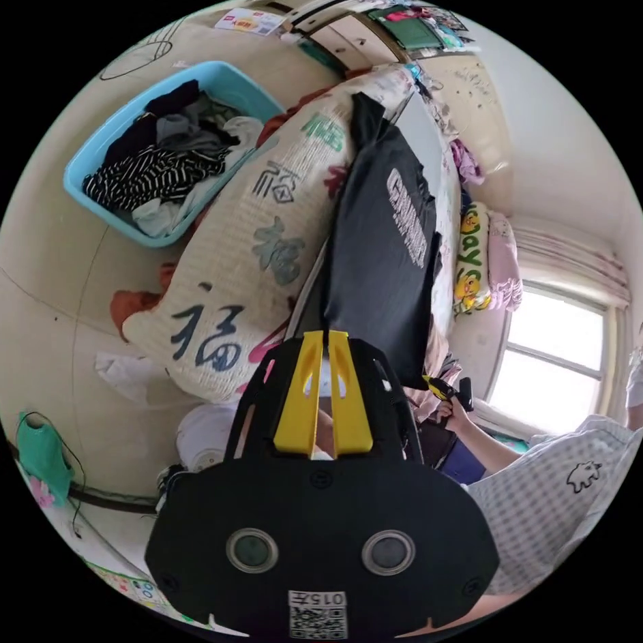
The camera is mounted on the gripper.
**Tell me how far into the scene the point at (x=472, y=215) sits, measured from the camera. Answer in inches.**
65.0 inches.

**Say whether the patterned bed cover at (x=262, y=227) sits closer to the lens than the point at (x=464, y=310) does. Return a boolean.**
True

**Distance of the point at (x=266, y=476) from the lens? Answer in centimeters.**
4.5 centimeters.

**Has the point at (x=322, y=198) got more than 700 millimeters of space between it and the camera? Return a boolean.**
False

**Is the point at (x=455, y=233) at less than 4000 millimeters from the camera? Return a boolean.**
True

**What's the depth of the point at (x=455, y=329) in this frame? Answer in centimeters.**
218.5 centimeters.

